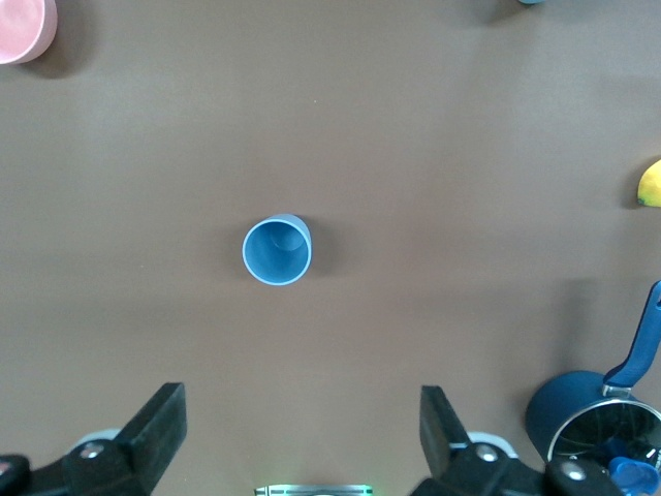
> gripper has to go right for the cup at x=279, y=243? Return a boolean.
false
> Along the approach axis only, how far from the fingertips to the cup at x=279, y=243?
Close to 39.4 centimeters.
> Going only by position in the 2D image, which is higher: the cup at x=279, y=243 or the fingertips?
The cup at x=279, y=243 is higher in the 2D image.
